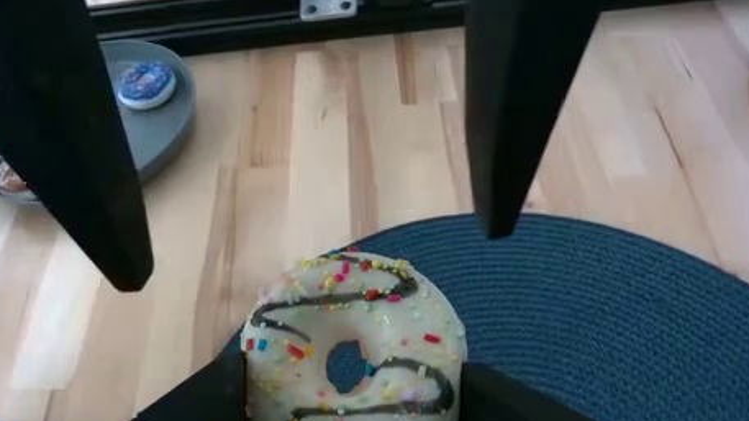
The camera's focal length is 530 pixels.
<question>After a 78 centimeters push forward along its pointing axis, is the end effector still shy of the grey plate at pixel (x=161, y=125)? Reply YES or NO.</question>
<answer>NO.</answer>
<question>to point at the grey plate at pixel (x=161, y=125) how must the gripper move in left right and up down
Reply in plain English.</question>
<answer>Approximately 13.1 centimeters to the left and 3.0 centimeters up.</answer>
